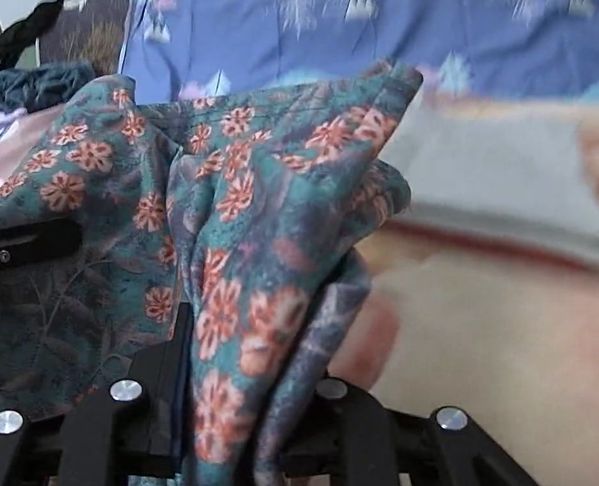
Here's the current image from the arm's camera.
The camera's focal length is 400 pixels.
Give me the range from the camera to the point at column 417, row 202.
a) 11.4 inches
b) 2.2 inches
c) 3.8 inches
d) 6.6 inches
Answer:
a
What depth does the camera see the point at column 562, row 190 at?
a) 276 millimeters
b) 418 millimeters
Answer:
a
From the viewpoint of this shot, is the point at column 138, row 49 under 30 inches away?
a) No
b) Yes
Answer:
a
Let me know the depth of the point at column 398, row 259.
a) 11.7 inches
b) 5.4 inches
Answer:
a
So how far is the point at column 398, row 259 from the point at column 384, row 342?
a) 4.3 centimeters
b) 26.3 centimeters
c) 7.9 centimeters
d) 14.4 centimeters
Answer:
c
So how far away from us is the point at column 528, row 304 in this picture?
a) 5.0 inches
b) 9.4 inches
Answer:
b
